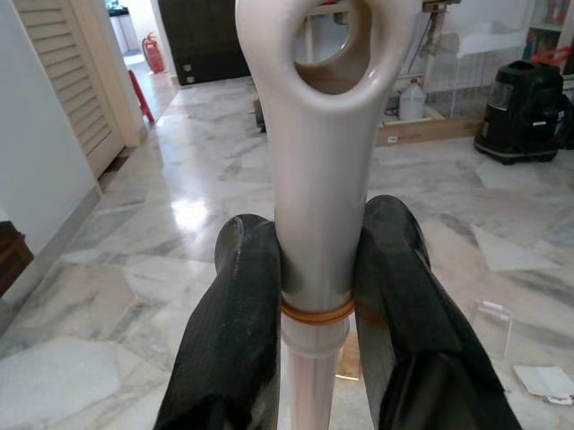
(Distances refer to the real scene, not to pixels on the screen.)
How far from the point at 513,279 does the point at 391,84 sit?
1.27 meters

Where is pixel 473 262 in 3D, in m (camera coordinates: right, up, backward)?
(0.611, -0.159, -1.206)

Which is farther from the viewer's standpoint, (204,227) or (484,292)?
(204,227)

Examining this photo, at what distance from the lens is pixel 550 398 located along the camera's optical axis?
819 mm

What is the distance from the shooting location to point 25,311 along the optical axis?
1244 millimetres

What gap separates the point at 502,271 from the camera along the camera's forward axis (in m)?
1.16

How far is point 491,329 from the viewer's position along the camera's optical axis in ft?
3.24

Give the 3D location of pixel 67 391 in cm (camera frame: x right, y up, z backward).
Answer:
(-59.6, -47.7, -97.1)

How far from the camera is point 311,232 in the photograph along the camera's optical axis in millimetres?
79

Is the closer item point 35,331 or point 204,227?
point 35,331

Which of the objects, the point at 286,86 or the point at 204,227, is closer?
the point at 286,86

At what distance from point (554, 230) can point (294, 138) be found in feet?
5.09

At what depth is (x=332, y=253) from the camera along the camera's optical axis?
0.08 meters

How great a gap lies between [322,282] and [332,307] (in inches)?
0.43

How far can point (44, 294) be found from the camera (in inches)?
51.52

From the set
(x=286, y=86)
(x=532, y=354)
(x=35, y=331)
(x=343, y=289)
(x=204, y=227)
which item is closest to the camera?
(x=286, y=86)

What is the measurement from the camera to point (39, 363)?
1.06m

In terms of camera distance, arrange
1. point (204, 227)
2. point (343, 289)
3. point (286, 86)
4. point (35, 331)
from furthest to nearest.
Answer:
point (204, 227) → point (35, 331) → point (343, 289) → point (286, 86)

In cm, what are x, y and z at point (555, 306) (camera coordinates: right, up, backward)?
(75.0, -26.2, -102.5)

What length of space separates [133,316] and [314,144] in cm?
126.2

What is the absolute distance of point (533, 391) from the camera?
835 millimetres

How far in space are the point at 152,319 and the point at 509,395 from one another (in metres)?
1.00

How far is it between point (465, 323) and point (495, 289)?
1.20 metres
